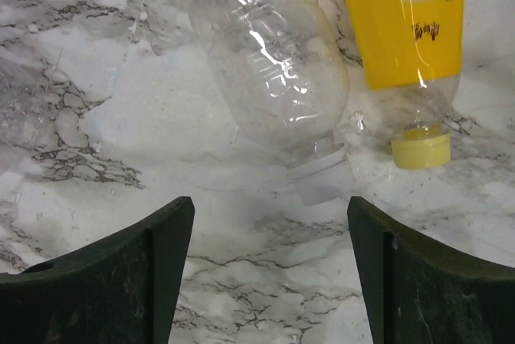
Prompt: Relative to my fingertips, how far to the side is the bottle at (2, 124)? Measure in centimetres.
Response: left: 16.4 centimetres

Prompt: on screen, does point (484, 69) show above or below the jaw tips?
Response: above

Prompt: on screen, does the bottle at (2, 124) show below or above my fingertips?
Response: above

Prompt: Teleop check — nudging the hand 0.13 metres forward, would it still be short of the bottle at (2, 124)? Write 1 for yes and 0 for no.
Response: 0

